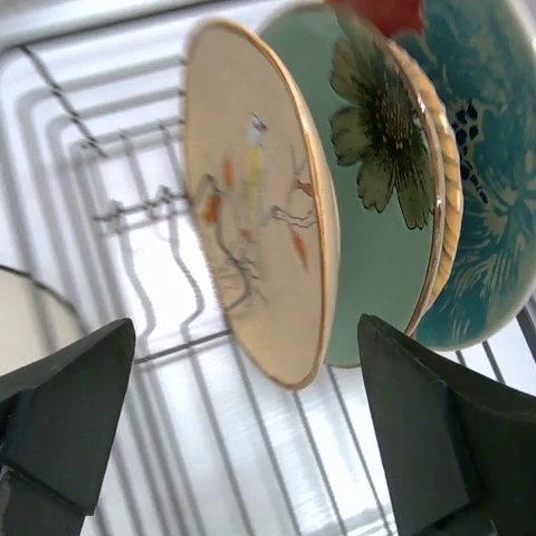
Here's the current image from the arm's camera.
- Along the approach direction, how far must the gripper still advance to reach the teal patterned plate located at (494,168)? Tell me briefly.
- 7.7cm or so.
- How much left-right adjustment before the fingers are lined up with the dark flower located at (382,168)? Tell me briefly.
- 6.4cm right.
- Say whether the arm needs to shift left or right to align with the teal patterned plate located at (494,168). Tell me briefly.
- Right, judging by the image.
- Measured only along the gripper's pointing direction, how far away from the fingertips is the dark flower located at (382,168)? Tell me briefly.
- Close to 9.2cm.
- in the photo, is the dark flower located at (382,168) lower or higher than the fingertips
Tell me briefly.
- The dark flower located at (382,168) is higher in the photo.
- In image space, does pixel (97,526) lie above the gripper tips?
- No.
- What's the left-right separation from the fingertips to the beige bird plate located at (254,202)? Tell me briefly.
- I'd say 0.2cm right.
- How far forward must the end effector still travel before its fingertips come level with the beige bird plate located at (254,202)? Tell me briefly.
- About 10.1cm along the axis.
